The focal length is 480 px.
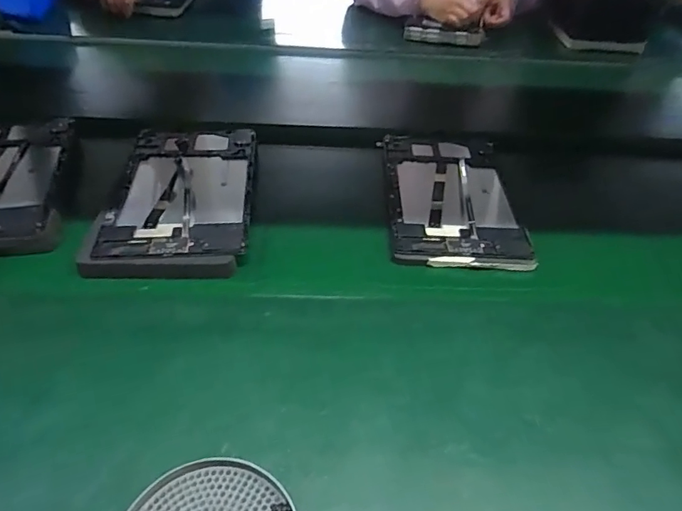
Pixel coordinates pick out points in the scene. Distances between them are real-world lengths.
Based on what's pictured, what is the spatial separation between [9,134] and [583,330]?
71.0 centimetres

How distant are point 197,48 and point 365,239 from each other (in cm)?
60.8

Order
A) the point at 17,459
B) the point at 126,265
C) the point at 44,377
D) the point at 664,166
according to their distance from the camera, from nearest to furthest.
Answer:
the point at 17,459
the point at 44,377
the point at 126,265
the point at 664,166

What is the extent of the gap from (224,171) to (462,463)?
0.41 meters

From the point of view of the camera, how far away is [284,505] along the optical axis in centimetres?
31.7

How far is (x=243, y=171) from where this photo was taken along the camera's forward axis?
579 millimetres

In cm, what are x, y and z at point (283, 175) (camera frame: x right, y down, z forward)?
(-7.6, -10.5, 63.3)

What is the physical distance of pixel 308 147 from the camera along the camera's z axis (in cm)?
68.6

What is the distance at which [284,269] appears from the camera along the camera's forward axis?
0.49 meters

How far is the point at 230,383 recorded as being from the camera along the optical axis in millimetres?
392

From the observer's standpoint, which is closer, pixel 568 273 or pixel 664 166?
pixel 568 273

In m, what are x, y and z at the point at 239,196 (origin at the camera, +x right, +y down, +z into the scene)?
(-0.114, -0.067, 0.544)

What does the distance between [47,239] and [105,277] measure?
0.248 ft

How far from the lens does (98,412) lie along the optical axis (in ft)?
1.21

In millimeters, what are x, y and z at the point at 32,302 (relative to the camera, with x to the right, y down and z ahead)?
(-290, 45, 454)

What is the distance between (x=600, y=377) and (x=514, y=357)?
0.07 metres

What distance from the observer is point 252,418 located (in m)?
0.37

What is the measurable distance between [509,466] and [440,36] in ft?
2.82

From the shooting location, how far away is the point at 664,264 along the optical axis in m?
0.51

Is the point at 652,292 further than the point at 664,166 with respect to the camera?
No

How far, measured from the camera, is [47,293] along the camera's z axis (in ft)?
1.52

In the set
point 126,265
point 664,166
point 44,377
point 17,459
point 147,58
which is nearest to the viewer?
point 17,459
